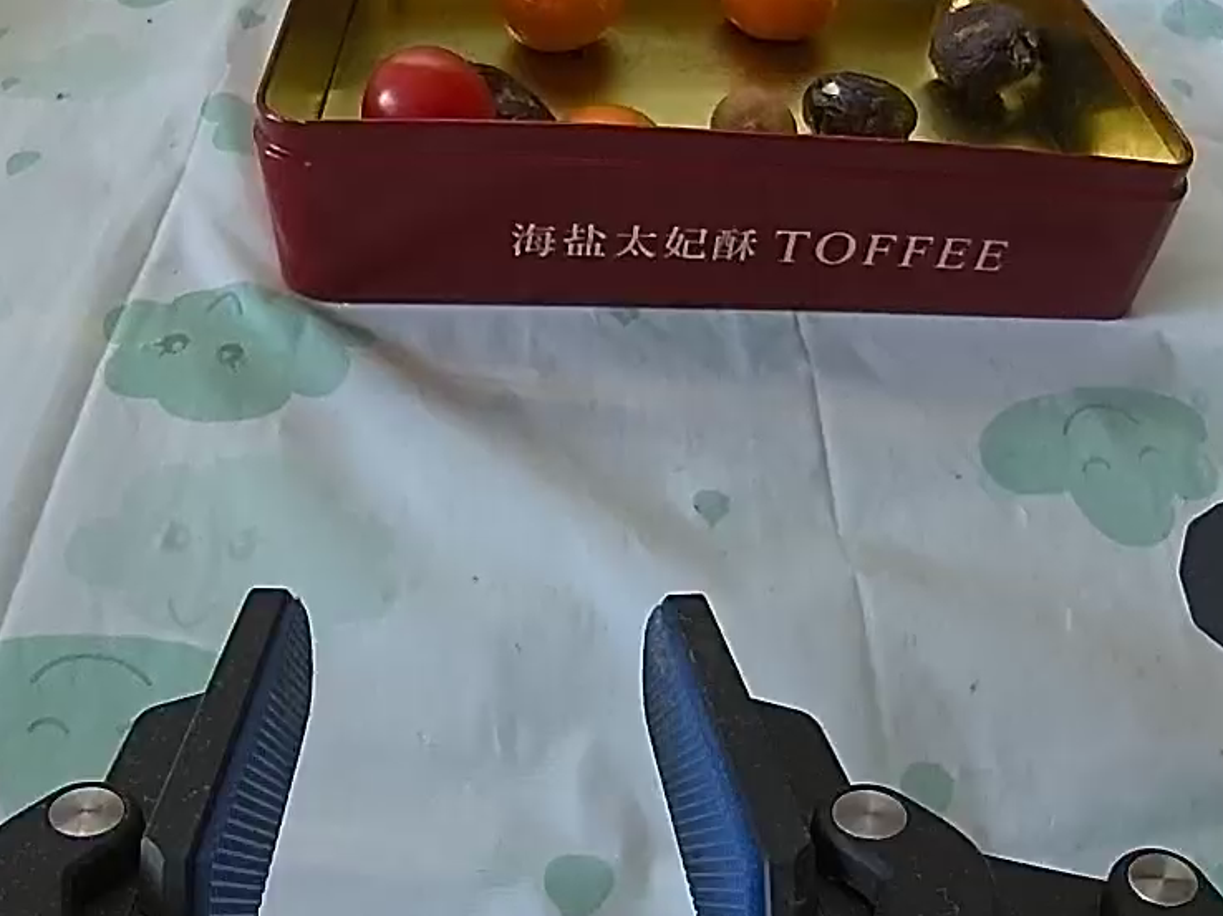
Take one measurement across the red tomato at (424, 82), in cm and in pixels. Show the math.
True size ≈ 2.8 cm
Endpoints: (366, 84), (484, 81)
Size in pixels = √((484 - 366)² + (84 - 81)²) = 118 px
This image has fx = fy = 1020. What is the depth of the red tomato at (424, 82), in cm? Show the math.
Depth = focal length × true size / size in pixels = 1020 × 2.8 / 118 = 24.2 cm
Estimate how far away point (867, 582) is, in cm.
19.1
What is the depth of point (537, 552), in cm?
19.9
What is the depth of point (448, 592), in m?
0.19
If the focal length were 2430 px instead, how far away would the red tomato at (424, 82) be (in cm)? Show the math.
Depth = focal length × true size / size in pixels = 2430 × 2.8 / 118 = 57.7 cm
